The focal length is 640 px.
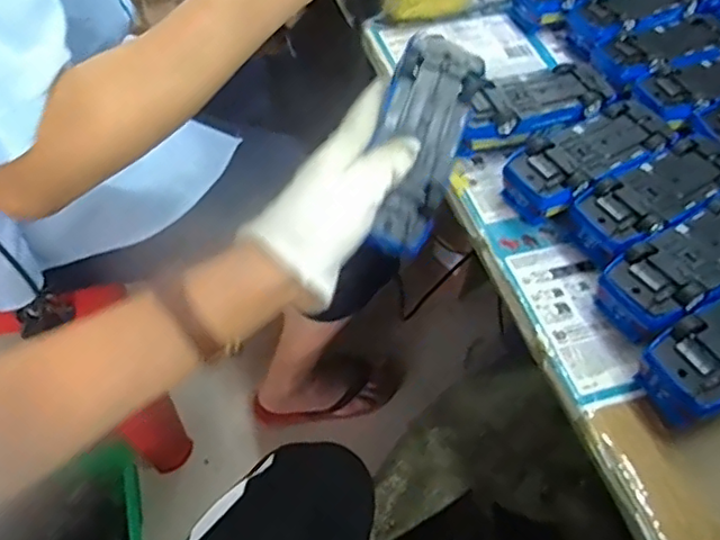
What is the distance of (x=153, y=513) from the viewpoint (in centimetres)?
103.0

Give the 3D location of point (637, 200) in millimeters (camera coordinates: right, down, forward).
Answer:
(186, -47, 437)

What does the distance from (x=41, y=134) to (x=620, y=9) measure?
493mm

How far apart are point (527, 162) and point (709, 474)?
8.94 inches

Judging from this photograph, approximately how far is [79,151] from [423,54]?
238 millimetres

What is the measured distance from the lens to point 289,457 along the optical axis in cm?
59.0

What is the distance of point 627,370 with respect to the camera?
400mm

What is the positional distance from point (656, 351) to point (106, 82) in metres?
0.38

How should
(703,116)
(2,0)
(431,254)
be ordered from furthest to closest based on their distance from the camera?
(431,254)
(703,116)
(2,0)

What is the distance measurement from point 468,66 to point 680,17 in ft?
1.01

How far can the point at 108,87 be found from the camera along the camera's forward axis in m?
0.42

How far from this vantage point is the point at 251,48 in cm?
45.2

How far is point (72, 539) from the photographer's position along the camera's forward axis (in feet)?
3.10

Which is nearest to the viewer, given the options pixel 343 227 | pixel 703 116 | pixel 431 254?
pixel 343 227

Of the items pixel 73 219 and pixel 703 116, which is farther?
pixel 73 219

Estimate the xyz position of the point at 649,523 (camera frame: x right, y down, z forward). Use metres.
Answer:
(0.156, 0.137, 0.350)

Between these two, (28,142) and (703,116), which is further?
(703,116)

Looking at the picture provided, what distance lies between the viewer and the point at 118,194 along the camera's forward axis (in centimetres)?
61.1

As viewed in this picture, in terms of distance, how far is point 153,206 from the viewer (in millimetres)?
632

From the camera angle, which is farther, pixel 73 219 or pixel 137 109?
pixel 73 219

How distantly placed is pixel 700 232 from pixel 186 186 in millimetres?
458

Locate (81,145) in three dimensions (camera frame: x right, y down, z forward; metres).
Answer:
(-0.189, -0.084, 0.430)

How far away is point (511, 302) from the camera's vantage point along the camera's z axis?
17.24 inches
